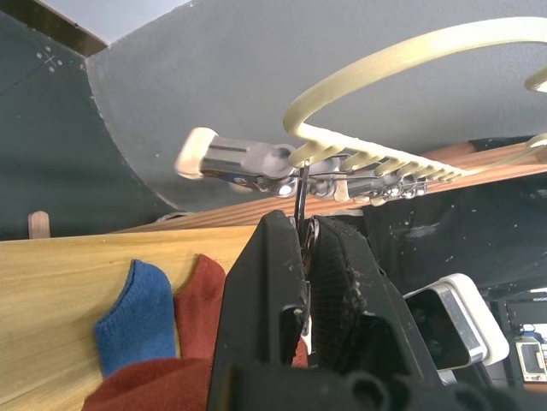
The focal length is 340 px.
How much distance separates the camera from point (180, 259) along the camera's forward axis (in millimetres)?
384

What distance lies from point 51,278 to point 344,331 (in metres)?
0.269

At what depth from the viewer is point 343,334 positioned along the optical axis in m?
0.065

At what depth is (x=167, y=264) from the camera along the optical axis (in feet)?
1.197

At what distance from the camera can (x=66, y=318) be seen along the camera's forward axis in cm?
25.7

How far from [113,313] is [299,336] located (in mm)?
271

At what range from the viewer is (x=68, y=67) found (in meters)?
0.955

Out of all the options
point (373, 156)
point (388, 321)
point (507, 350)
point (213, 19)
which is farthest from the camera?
point (213, 19)

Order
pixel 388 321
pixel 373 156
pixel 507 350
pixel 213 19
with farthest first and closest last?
1. pixel 213 19
2. pixel 507 350
3. pixel 373 156
4. pixel 388 321

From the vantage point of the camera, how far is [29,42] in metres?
0.869

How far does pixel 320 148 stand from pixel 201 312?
0.347 metres

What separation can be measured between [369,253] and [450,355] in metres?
0.129

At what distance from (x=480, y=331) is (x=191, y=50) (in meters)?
0.851

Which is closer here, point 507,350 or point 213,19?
point 507,350

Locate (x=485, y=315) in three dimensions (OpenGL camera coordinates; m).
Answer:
(0.106, -0.055, -0.168)

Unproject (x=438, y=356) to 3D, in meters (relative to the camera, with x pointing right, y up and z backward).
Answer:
(0.084, -0.077, -0.171)

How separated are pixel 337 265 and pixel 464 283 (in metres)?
0.136

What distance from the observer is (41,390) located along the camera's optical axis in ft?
0.756

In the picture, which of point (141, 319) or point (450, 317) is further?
point (141, 319)

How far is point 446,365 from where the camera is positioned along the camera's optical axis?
168 millimetres

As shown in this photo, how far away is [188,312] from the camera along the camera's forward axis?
1.245 ft

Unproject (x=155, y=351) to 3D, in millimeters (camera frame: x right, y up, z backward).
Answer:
(-111, -138, -316)

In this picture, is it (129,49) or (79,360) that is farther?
(129,49)
